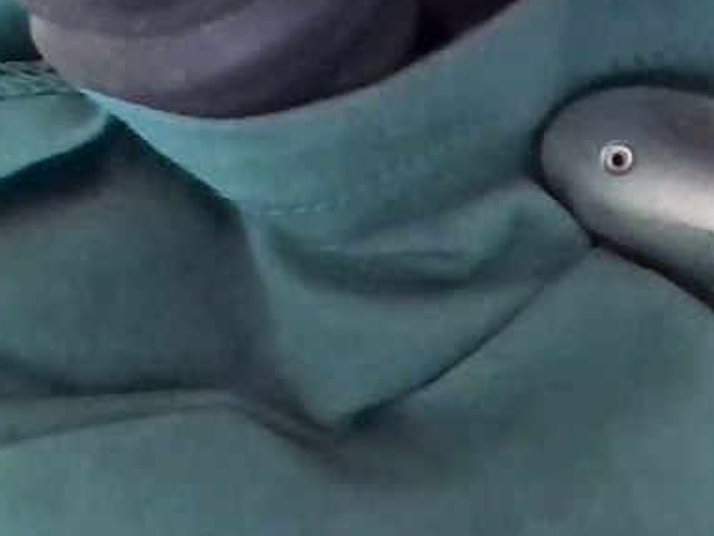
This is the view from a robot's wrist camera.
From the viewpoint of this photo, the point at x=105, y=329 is 7 centimeters away.
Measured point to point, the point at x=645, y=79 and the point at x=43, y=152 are 8 centimeters apart.
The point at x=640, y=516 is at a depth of 7 centimeters.
